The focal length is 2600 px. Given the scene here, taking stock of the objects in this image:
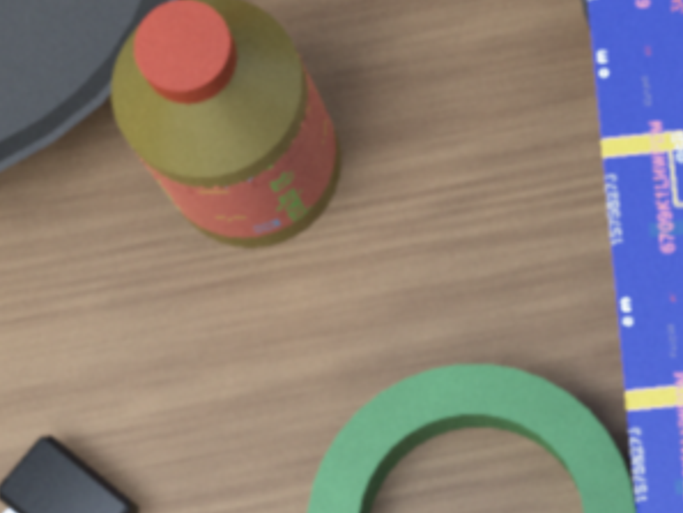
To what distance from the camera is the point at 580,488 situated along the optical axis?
86.4cm

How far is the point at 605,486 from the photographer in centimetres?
86.3

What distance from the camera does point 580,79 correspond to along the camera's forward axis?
0.93m

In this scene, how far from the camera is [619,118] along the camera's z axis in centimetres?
64.0

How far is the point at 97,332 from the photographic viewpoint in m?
0.93

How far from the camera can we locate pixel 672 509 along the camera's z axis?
2.012 ft

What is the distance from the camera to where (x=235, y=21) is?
0.84 metres
